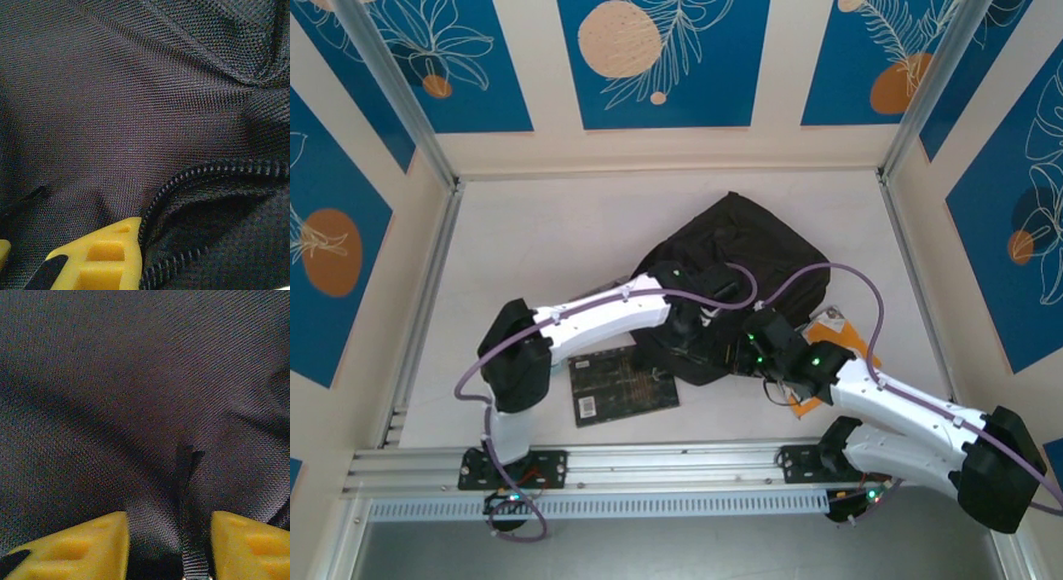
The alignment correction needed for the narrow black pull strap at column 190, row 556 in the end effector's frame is 0.01 m right and 0.01 m down.
